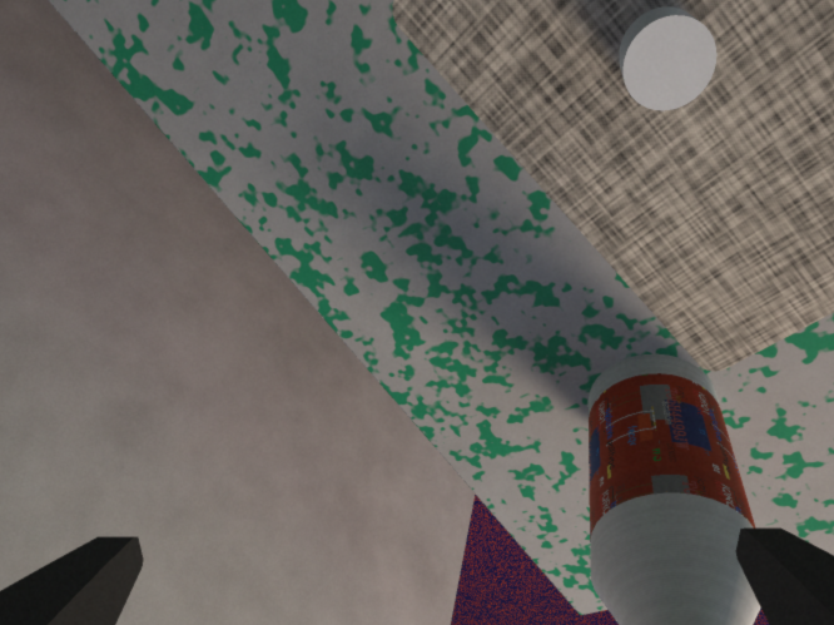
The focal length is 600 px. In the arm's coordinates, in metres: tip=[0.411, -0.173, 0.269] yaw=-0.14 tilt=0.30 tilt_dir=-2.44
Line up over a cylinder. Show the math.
Cylinder: at (666, 58)
Going straight down, the gripper lands at: (520, 195)
Error right in the image ≈ 0.043 m
Error up in the image ≈ 0.058 m
Image right, in the arm's axes = (cos(yaw), sin(yaw)) = (cos(-0.14), sin(-0.14)) = (0.990, -0.140)
Image up, in the arm's axes = (-sin(yaw), cos(yaw)) = (0.140, 0.990)
Move = error right × image right + error up × image up = 0.043 × (0.990, -0.140) + 0.058 × (0.140, 0.990) = (0.051, 0.051) m
Target = tip + move = (0.411, -0.173) + (0.051, 0.051) = (0.462, -0.122) m
Distance to move = √(0.051² + 0.051²) = 0.072 m
Already lined up (within 0.02 m)? 0.072 ≥ 0.02, so no
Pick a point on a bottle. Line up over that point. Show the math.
Bottle: at (668, 515)
Going straight down, the gripper lands at: (520, 195)
Error right in the image ≈ 0.062 m
Error up in the image ≈ -0.072 m
Image right, in the arm's axes = (cos(yaw), sin(yaw)) = (cos(-0.14), sin(-0.14)) = (0.990, -0.140)
Image up, in the arm's axes = (-sin(yaw), cos(yaw)) = (0.140, 0.990)
Move = error right × image right + error up × image up = 0.062 × (0.990, -0.140) + (-0.072) × (0.140, 0.990) = (0.051, -0.080) m
Target = tip + move = (0.411, -0.173) + (0.051, -0.080) = (0.462, -0.253) m
Distance to move = √(0.051² + (-0.080)²) = 0.095 m
Already lined up (within 0.02 m)? 0.095 ≥ 0.02, so no
